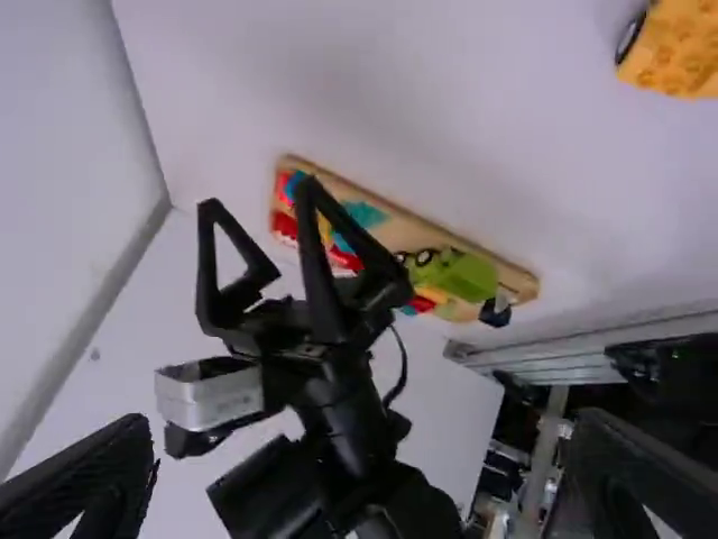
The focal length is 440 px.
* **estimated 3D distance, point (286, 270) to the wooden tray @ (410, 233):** 39 cm.
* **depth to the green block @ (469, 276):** 55 cm.
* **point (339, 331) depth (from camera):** 22 cm.
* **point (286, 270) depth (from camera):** 89 cm.
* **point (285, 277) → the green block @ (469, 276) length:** 44 cm.
